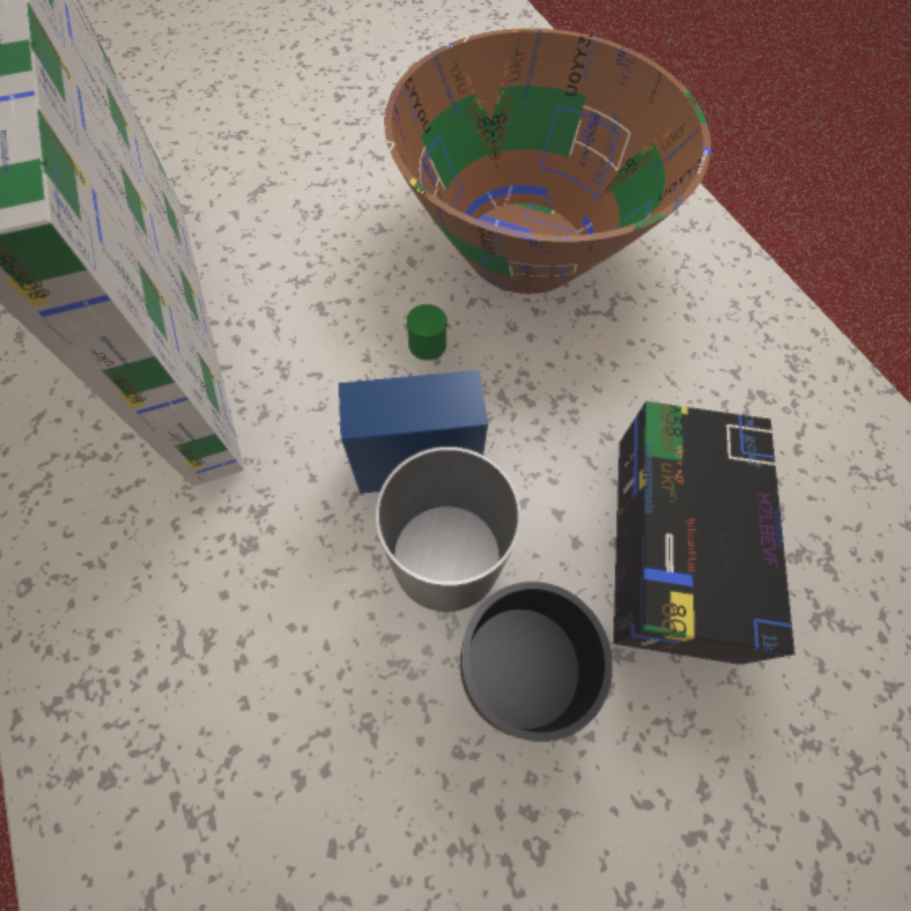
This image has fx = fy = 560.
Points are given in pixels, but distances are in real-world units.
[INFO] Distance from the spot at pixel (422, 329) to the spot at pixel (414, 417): 10 cm
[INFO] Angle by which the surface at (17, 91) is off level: 0 degrees
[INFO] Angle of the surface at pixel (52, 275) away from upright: 0 degrees
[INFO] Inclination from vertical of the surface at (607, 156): 29 degrees
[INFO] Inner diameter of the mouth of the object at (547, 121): 18 cm
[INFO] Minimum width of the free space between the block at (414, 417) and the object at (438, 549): 1 cm
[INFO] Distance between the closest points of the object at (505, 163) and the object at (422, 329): 4 cm
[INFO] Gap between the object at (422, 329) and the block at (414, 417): 6 cm
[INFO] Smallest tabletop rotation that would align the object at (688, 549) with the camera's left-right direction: 81 degrees
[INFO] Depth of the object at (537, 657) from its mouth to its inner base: 5 cm
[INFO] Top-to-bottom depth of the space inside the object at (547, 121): 9 cm
